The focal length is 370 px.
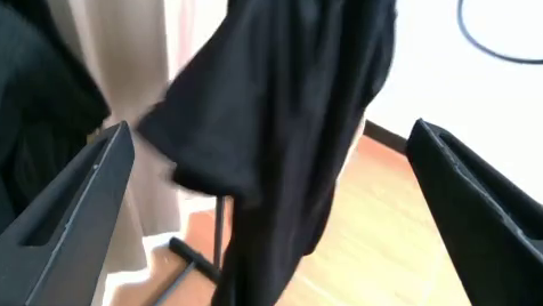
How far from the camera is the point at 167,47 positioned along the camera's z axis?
74.1cm

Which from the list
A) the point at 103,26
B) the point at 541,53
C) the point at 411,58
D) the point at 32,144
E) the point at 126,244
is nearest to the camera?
the point at 32,144

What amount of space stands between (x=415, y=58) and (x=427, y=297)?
862mm

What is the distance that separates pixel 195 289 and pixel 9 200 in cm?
106.2

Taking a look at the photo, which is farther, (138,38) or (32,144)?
(138,38)

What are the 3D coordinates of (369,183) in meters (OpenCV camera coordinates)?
(0.406, 0.126, 1.596)

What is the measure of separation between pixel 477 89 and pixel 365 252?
720 mm

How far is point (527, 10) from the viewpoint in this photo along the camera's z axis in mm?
1189

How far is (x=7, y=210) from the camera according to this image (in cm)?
19.7

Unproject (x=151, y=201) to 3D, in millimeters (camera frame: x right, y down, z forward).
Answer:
(-357, 143, 1080)

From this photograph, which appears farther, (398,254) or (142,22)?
(398,254)

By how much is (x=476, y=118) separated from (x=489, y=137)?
0.10m

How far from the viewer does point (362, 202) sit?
151.7 cm

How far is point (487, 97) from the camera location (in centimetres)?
139.7

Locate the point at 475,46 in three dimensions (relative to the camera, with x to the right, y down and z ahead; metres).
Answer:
(0.700, -0.369, 1.323)

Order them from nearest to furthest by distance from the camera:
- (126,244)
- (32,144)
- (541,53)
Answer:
1. (32,144)
2. (126,244)
3. (541,53)

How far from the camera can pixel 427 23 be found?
1363 mm

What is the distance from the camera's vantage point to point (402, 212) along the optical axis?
1.51m

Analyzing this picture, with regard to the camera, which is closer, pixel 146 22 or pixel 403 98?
pixel 146 22

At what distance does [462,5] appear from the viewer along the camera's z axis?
1.27 metres

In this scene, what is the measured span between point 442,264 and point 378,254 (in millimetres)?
231

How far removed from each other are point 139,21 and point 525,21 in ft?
3.87

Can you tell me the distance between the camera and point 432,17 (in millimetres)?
1339
